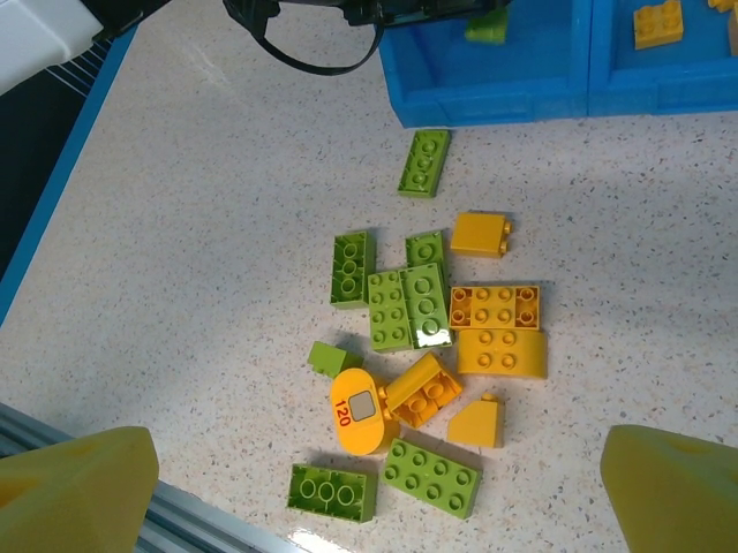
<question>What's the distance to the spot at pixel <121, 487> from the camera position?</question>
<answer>Close to 8.2 cm.</answer>
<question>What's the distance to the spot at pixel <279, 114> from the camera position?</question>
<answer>Close to 52.4 cm.</answer>
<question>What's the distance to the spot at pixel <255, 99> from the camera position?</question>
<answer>Close to 55.2 cm.</answer>
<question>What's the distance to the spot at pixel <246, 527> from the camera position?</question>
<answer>Close to 37.3 cm.</answer>
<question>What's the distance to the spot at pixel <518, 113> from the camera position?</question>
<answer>Close to 35.7 cm.</answer>
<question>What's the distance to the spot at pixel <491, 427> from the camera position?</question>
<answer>Close to 28.8 cm.</answer>
